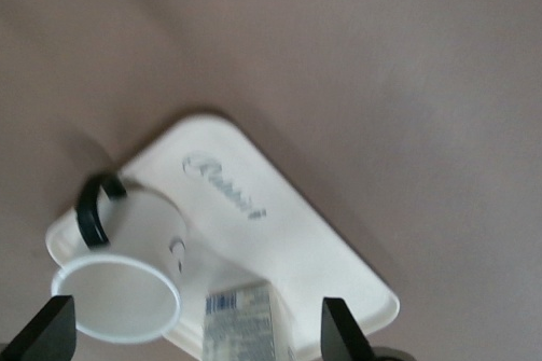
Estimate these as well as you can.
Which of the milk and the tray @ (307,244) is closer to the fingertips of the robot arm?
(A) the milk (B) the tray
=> A
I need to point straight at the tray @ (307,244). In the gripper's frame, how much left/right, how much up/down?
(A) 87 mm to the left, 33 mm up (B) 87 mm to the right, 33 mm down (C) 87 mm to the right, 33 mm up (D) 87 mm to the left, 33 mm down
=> B
